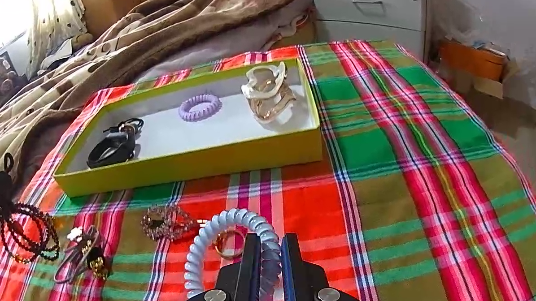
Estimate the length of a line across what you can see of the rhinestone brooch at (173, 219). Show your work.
Real span ≈ 2.6 cm
Edge pixels: (173, 204), (173, 240)
Span in pixels = 240 - 204 = 36 px
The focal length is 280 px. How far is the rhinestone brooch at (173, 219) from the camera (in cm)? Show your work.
Depth = focal length × real span / span in pixels = 280 × 2.6 / 36 = 20.2 cm
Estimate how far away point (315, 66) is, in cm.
35.3
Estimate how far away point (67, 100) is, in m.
0.52
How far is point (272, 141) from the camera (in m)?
0.21
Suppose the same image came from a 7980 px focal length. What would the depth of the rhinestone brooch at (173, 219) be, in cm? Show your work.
Depth = focal length × real span / span in pixels = 7980 × 2.6 / 36 = 576.3 cm
